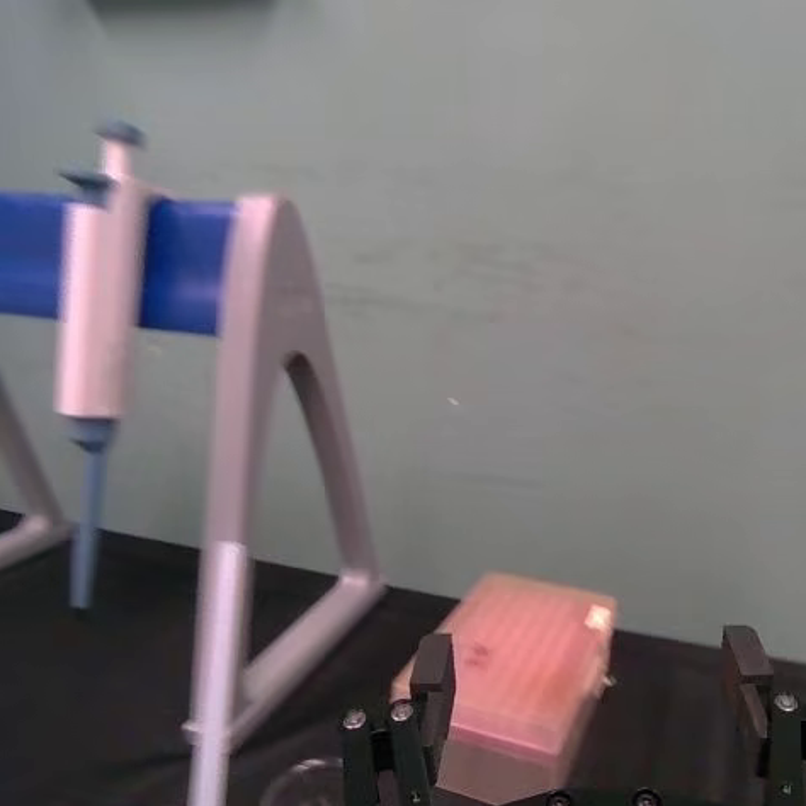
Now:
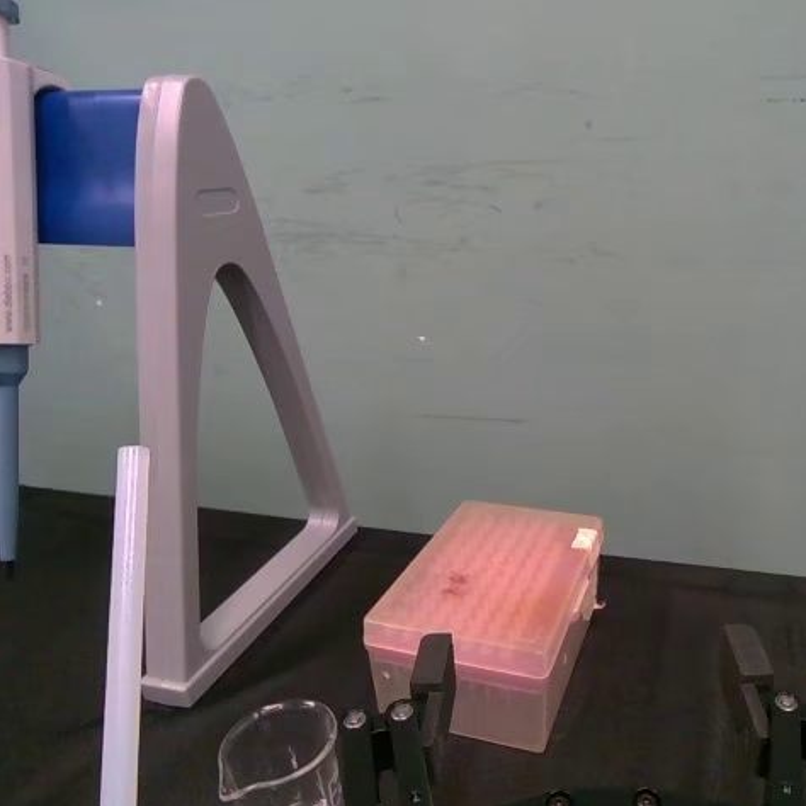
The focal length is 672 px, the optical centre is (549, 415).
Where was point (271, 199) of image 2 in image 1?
[323, 265]
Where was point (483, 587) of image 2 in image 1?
[503, 659]
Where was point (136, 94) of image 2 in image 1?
[230, 207]
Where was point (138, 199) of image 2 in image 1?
[226, 299]
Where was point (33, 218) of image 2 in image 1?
[136, 310]
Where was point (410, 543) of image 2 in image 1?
[436, 607]
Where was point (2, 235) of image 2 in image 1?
[109, 324]
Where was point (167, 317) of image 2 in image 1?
[241, 402]
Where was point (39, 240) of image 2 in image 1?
[137, 325]
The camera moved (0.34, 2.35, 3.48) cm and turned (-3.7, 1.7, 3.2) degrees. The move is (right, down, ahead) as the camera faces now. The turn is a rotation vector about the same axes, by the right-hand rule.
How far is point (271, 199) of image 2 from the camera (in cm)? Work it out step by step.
In image 1: (323, 265)
Lens distortion: small
Corrected for the turn = (323, 265) rotated by (3.7, -1.7, -3.2) degrees = (287, 231)
Shift in y = 231 − 199 = 32 px
Pixels from centre = 231 − 415 = -184 px
Depth = (focal length × move down − pixels from centre × move ahead) / shift = (672 × 2.35 − (-184) × 3.48) / 32 = (1579.2 − (-640.32)) / 32 = 2219.52 / 32 = 69.4 cm
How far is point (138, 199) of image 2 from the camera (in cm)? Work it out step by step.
In image 1: (226, 299)
Lens distortion: small
Corrected for the turn = (226, 299) rotated by (3.7, -1.7, -3.2) degrees = (189, 271)
Shift in y = 271 − 199 = 72 px
Pixels from centre = 271 − 415 = -144 px
Depth = (focal length × move down − pixels from centre × move ahead) / shift = (672 × 2.35 − (-144) × 3.48) / 72 = (1579.2 − (-501.12)) / 72 = 2080.32 / 72 = 28.9 cm
